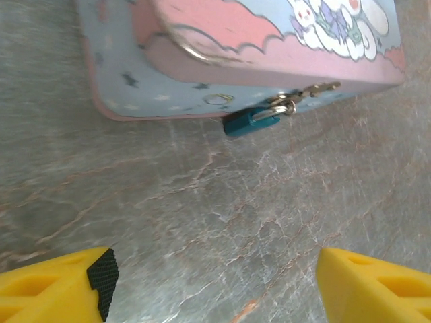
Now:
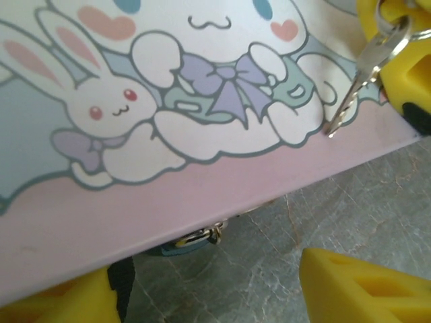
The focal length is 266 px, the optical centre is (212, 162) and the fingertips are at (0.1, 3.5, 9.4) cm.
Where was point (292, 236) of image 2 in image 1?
[289, 146]
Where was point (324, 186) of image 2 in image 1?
[313, 126]
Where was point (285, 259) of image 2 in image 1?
[283, 157]
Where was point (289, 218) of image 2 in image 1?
[290, 134]
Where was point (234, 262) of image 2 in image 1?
[254, 144]
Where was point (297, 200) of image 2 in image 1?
[296, 125]
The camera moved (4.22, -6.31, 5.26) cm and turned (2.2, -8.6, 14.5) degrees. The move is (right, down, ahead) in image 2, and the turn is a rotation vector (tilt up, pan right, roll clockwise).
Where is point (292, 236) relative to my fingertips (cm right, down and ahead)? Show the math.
Match in image 1: (289, 146)
Lens distortion: small
With the camera's turn undone = (289, 146) rotated by (-2.2, 8.6, -14.5) degrees = (328, 131)
Shift in y = 131 - 236 = -105 px
Pixels from centre = 131 - 162 = -31 px
Depth = (focal length × move down - pixels from centre × move ahead) / shift = (266 × (-6.31) - (-31) × 5.26) / (-105) = (-1678.46 - (-163.06)) / (-105) = -1515.4 / (-105) = 14.4 cm
Right of the camera = (x - centre x) × depth / focal length = (292 - 212) × 14.4 / 266 = 4.3 cm
Down from the camera = (y - centre y) × depth / focal length = (236 - 162) × 14.4 / 266 = 4.0 cm
Offset = (right, down, depth) - fingertips = (4.3, 4.0, 14.4) - (0.1, 3.5, 9.4) = (4.2, 0.5, 5.0) cm
Would closing now pinch that exact spot? no
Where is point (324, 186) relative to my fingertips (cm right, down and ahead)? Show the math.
Match in image 1: (313, 126)
Lens distortion: small
With the camera's turn undone = (313, 126) rotated by (-2.2, 8.6, -14.5) degrees = (348, 103)
Shift in y = 103 - 186 = -83 px
Pixels from centre = 103 - 162 = -59 px
Depth = (focal length × move down - pixels from centre × move ahead) / shift = (266 × (-6.31) - (-59) × 5.26) / (-83) = (-1678.46 - (-310.34)) / (-83) = -1368.12 / (-83) = 16.5 cm
Right of the camera = (x - centre x) × depth / focal length = (324 - 212) × 16.5 / 266 = 6.9 cm
Down from the camera = (y - centre y) × depth / focal length = (186 - 162) × 16.5 / 266 = 1.5 cm
Offset = (right, down, depth) - fingertips = (6.9, 1.5, 16.5) - (0.1, 3.5, 9.4) = (6.8, -2.0, 7.1) cm
Would closing now pinch that exact spot? no
